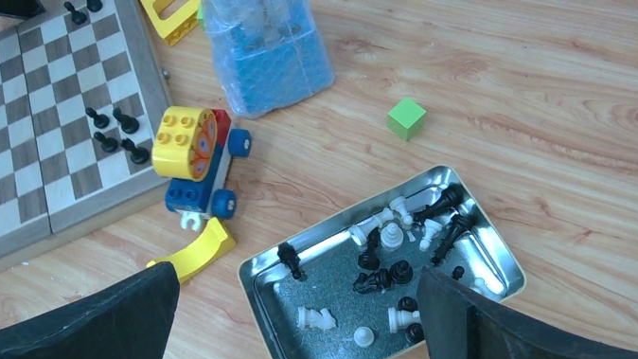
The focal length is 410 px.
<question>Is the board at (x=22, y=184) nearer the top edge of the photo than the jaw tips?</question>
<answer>yes</answer>
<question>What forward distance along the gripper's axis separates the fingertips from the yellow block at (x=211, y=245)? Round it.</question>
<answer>14 centimetres</answer>
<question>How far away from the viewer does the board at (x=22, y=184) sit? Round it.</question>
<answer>41 centimetres</answer>
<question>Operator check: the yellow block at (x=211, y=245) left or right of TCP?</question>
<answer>left</answer>
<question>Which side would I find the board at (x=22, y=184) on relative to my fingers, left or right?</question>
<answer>left</answer>
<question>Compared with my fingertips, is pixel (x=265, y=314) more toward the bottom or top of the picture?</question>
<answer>bottom</answer>
